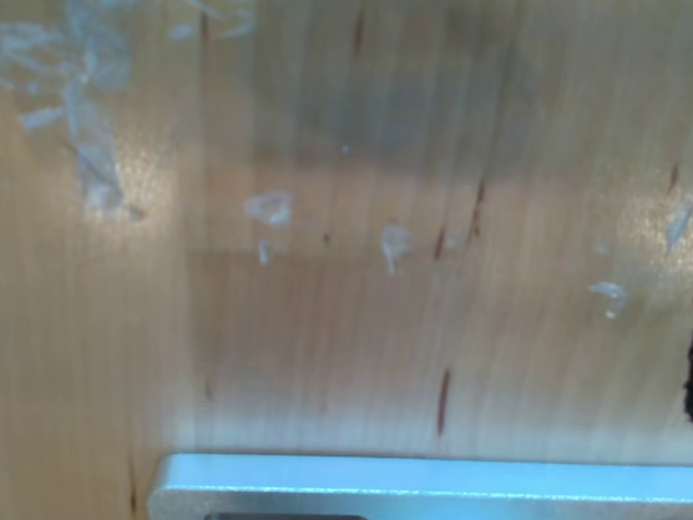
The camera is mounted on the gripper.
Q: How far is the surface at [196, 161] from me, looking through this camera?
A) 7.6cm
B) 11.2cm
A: B
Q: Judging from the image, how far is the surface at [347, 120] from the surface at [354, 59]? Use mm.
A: 9mm
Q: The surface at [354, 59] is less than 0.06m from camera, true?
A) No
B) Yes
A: A
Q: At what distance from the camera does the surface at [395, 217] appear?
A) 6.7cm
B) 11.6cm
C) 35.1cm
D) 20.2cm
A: B
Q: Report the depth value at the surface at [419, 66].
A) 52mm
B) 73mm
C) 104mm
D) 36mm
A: C
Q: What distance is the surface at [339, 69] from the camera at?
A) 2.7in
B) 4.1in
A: B
